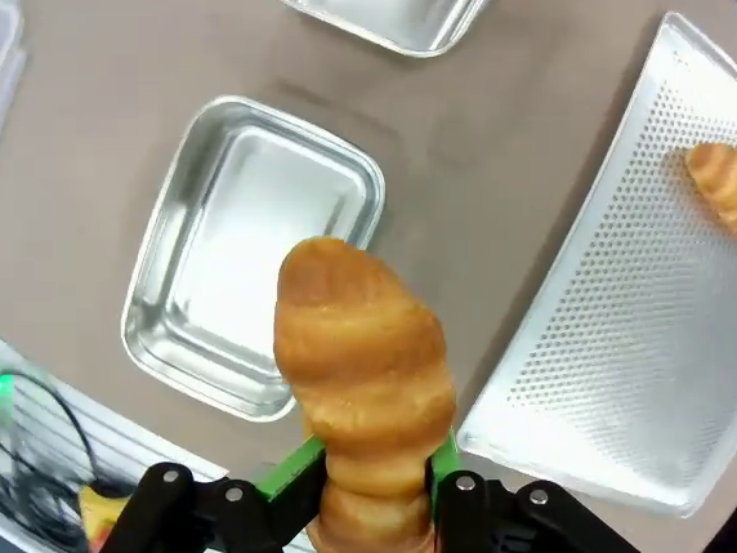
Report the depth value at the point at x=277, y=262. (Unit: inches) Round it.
13 in.
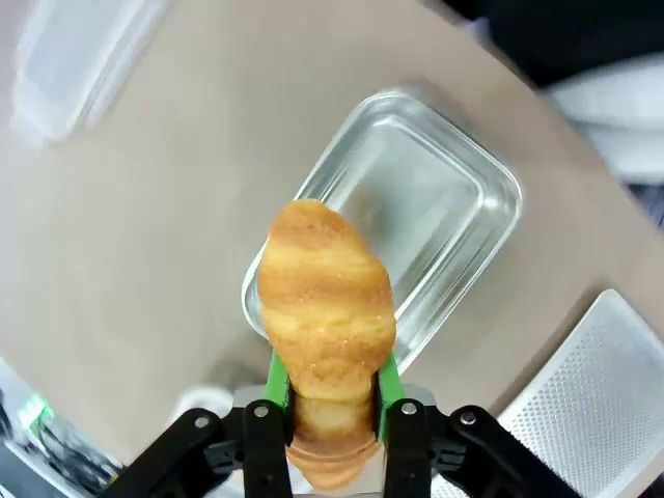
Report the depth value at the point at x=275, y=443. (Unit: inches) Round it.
3 in.
